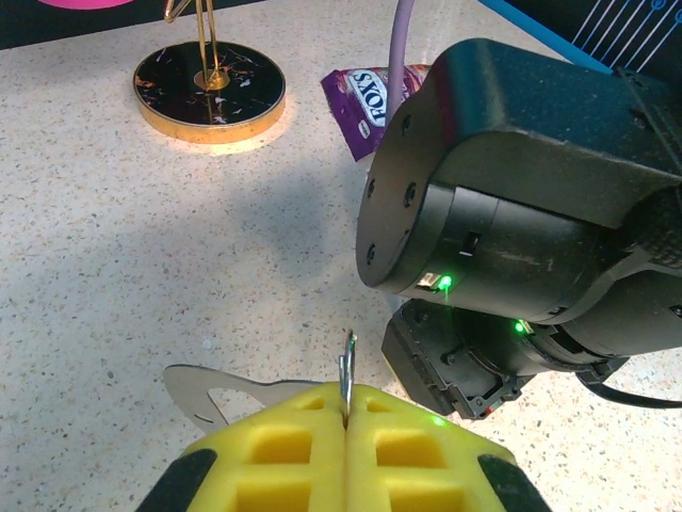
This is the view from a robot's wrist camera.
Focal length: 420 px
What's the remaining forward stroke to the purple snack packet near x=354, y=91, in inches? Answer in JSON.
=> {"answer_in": 16.5}
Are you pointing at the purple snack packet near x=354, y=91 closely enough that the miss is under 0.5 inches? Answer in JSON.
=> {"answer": false}
